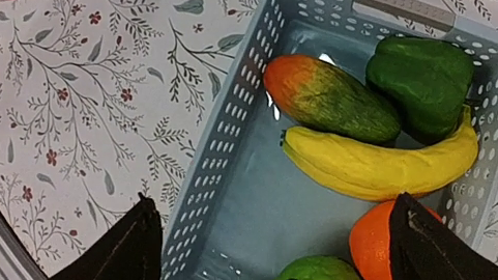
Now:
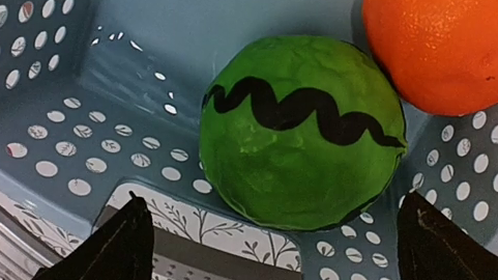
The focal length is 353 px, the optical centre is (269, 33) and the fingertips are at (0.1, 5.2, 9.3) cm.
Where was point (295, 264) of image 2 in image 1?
out of view
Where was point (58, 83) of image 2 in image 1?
[183, 276]
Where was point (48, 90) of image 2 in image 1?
[178, 279]
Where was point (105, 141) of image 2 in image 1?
out of view
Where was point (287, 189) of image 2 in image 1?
out of view
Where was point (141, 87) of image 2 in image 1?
out of view
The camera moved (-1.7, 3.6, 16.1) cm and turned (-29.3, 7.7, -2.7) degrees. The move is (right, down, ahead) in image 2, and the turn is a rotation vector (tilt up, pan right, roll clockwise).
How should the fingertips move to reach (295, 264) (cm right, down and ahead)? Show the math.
Match in image 1: out of view, so can't triangulate
Estimated depth ≈ 11.9 cm
Right of the camera ≈ 1.0 cm
Down from the camera ≈ 9.1 cm
From the fingertips = (right, down, depth) - fingertips = (1.0, 9.1, 11.9) - (0.1, 5.2, 9.3) = (0.9, 3.9, 2.6) cm
Is that point where the fingertips would close? no
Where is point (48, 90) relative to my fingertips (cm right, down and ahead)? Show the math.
Match in image 1: (178, 279)
Lens distortion: too large to triangulate
Estimated depth ≈ 14.4 cm
Right of the camera ≈ -10.5 cm
Down from the camera ≈ 2.7 cm
From the fingertips = (right, down, depth) - fingertips = (-10.5, 2.7, 14.4) - (0.1, 5.2, 9.3) = (-10.6, -2.5, 5.1) cm
Is that point where the fingertips would close? no
